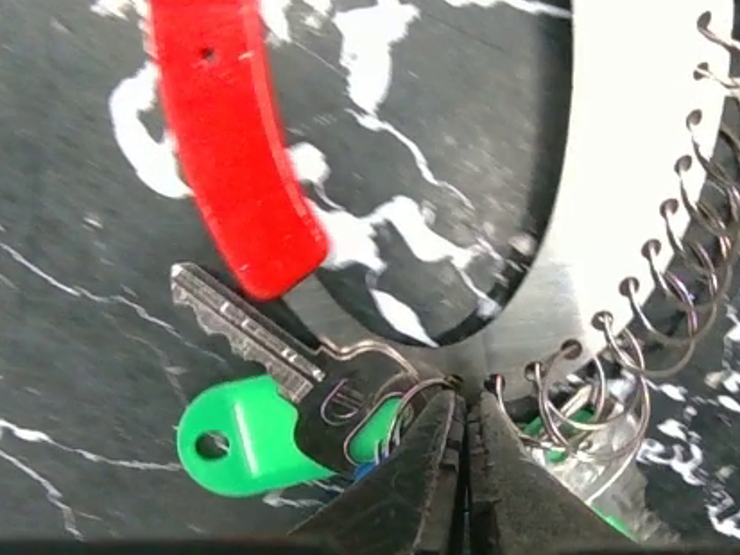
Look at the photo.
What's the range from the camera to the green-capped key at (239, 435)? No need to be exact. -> 0.14 m
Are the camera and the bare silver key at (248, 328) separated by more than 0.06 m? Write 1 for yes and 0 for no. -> 1
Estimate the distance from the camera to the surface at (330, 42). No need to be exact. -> 0.13 m
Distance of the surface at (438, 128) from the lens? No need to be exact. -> 0.14 m
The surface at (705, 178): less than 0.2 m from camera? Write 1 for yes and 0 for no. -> 1
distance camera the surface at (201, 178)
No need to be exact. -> 0.13 m
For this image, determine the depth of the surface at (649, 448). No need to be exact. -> 0.16 m
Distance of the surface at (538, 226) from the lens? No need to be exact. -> 0.14 m
